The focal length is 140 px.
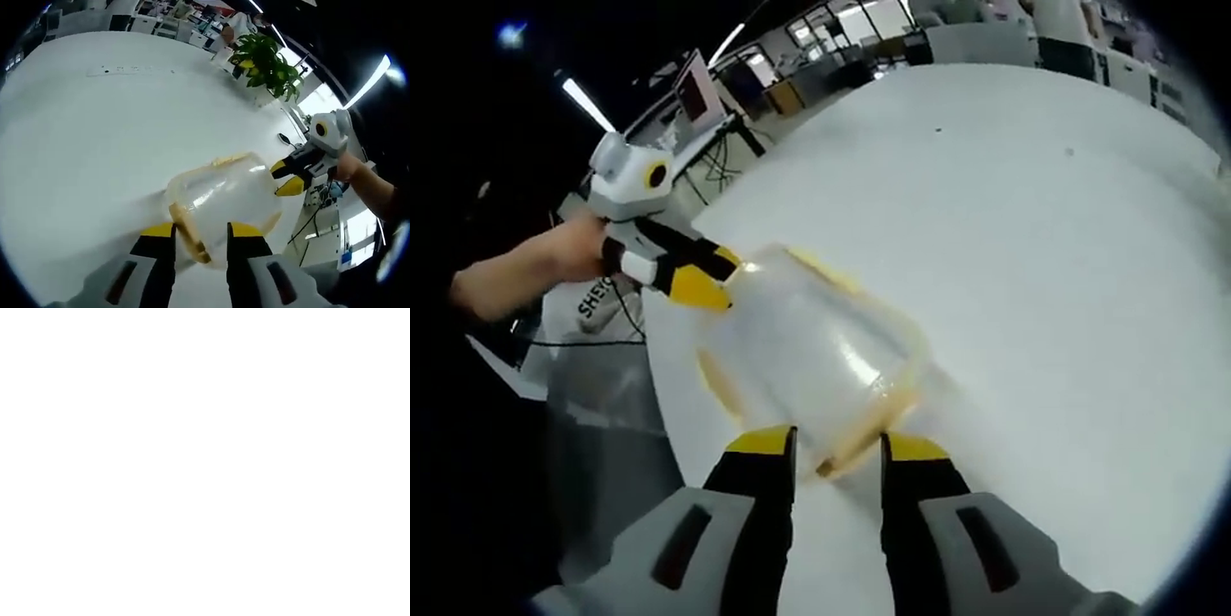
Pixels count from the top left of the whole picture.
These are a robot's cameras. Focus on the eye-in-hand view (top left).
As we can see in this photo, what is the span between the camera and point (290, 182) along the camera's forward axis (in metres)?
0.183

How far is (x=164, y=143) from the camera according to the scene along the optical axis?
0.226 meters

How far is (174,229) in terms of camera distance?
9.3 cm

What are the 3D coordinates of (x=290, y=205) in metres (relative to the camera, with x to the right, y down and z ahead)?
(0.276, 0.161, 0.360)

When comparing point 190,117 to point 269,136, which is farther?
point 269,136

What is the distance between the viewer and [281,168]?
0.734 feet

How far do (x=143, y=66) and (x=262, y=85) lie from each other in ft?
1.554

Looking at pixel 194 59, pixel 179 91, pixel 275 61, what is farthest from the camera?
pixel 194 59

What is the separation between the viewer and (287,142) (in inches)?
24.67

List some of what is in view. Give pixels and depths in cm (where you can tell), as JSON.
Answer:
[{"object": "green potted plant", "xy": [266, 63], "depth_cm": 43.9}, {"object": "clear plastic container", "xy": [224, 197]}, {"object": "white table", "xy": [94, 129], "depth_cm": 16.3}]

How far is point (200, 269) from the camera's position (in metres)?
0.143

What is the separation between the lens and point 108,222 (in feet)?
0.390

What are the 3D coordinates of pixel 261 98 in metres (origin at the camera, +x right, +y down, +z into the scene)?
(0.253, -0.253, 0.552)

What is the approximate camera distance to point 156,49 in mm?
447

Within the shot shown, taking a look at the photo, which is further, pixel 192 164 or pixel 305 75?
pixel 305 75

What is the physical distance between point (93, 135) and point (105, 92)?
0.376ft

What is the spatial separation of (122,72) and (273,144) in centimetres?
56.8

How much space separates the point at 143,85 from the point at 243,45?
0.507 meters
